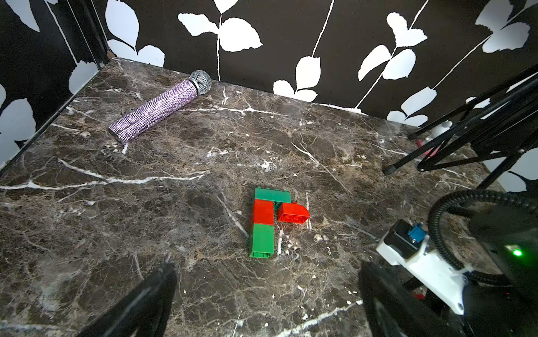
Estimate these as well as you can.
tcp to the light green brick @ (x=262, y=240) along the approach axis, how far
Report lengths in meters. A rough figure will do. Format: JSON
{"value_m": 0.14}

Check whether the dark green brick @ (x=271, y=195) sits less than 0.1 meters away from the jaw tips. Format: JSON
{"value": false}

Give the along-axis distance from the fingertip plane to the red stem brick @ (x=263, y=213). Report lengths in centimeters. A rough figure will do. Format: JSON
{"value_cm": 17}

